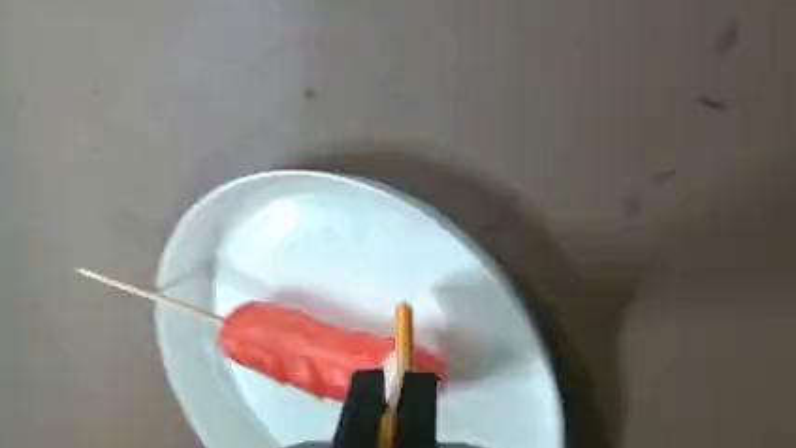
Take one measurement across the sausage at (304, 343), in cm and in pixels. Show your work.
Real size ~ 2.7 cm
Opposite edges: (293, 385), (313, 316)
Size in the image = sqrt((313 - 293)**2 + (385 - 316)**2) = 72 px
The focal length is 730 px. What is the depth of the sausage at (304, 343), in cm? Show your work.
Distance = focal length * real size / size in the image = 730 * 2.7 / 72 = 27.4 cm
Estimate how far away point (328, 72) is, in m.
0.271
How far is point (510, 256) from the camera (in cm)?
26.2
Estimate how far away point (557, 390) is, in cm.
25.3
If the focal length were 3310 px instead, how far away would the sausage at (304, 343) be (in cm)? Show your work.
Distance = focal length * real size / size in the image = 3310 * 2.7 / 72 = 124.1 cm
